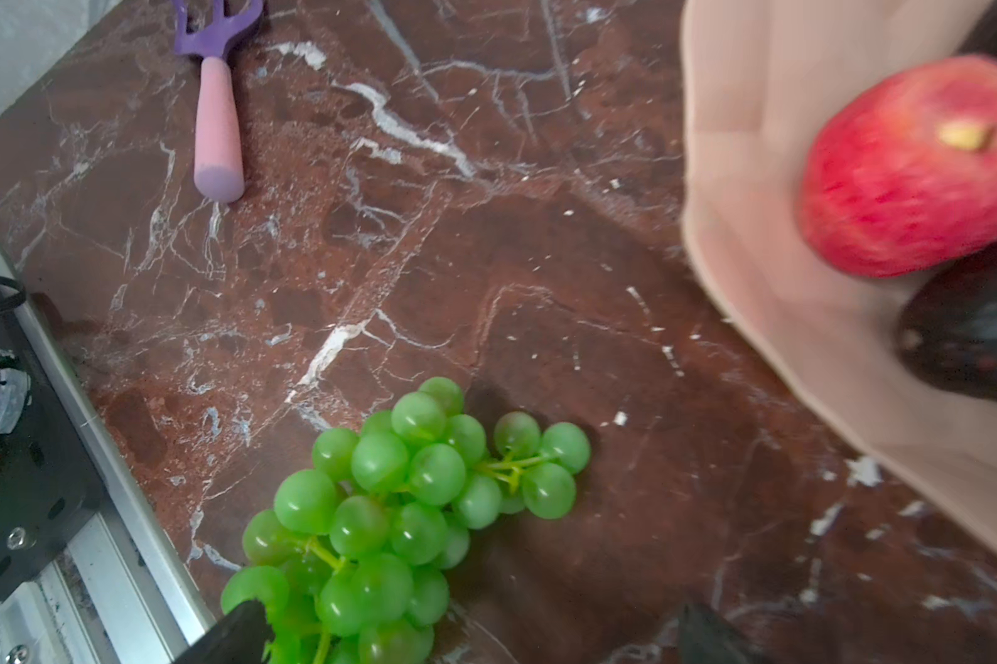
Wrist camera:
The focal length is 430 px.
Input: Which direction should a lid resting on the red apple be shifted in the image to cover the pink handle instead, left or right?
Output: Left.
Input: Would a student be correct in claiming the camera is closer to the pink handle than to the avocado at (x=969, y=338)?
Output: No.
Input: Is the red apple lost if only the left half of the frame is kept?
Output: Yes.
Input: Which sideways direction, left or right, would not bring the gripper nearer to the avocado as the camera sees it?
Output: Left.
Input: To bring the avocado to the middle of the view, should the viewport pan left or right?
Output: Right.
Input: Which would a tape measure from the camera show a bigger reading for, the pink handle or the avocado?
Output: The pink handle.
